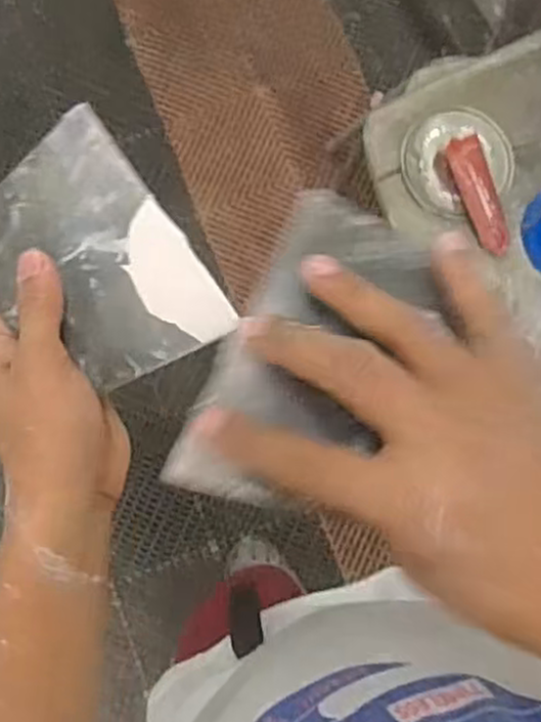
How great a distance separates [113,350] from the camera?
0.39 m

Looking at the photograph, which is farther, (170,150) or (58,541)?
(170,150)

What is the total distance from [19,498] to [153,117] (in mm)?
1340

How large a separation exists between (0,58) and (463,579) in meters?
1.59

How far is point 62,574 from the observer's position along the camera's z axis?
0.36m

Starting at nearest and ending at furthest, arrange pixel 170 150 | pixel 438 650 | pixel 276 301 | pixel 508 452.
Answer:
pixel 508 452 < pixel 276 301 < pixel 438 650 < pixel 170 150

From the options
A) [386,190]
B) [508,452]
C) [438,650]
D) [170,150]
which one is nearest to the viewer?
[508,452]

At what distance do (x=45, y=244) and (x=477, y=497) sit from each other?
248mm

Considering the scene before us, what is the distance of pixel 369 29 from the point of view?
1.61 metres

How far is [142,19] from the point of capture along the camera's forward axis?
1.60 metres

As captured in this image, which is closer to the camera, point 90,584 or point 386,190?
point 90,584

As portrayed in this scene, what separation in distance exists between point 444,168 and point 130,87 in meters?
0.76

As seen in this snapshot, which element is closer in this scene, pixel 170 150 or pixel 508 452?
pixel 508 452

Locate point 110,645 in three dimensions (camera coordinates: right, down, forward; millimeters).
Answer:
(-297, 523, 1414)

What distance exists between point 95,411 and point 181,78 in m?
1.37

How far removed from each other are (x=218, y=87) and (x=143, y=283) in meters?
1.30

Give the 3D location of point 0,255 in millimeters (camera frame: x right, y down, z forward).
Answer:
(-143, -56, 397)

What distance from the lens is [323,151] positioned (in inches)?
61.12

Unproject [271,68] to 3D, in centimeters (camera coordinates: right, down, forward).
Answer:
(-0.5, -59.2, 159.6)

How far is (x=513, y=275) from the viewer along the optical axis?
1.13 m

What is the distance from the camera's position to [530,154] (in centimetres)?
115.5

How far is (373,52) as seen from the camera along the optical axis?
1.61 meters

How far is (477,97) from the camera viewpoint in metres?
1.13
